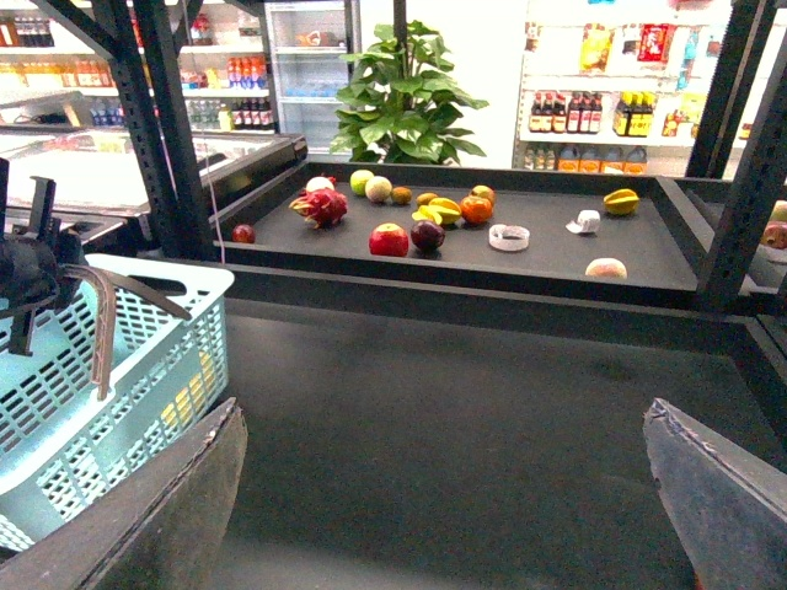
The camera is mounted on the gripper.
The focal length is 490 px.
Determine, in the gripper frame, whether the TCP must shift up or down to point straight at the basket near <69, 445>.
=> down
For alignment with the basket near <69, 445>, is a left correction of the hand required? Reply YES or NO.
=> YES
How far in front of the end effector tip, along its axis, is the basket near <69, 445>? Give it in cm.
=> 22.0 cm
